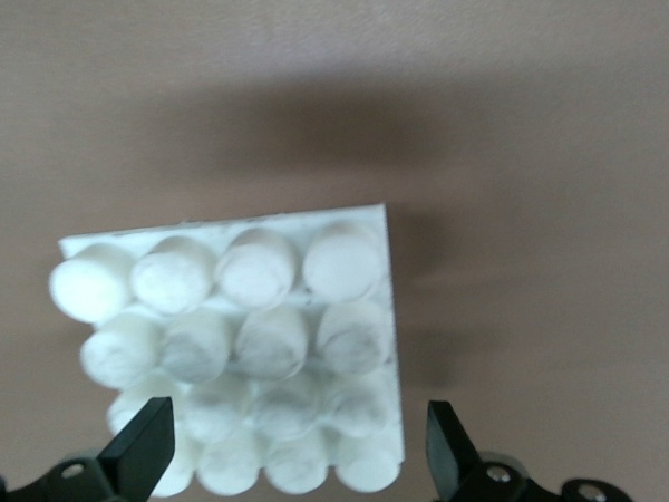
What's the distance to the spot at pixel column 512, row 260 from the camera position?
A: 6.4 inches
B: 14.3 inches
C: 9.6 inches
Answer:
A
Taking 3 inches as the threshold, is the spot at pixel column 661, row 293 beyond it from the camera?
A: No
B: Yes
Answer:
B
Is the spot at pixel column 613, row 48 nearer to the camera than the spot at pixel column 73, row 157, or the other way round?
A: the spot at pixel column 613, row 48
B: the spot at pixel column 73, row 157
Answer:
A
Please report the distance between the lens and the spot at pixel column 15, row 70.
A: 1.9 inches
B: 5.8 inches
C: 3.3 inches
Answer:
B
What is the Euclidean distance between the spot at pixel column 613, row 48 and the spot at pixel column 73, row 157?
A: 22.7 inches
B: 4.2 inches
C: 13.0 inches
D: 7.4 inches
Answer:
D
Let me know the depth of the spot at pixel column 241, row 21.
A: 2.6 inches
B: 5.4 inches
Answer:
B
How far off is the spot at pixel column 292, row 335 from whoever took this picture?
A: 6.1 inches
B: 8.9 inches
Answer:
A
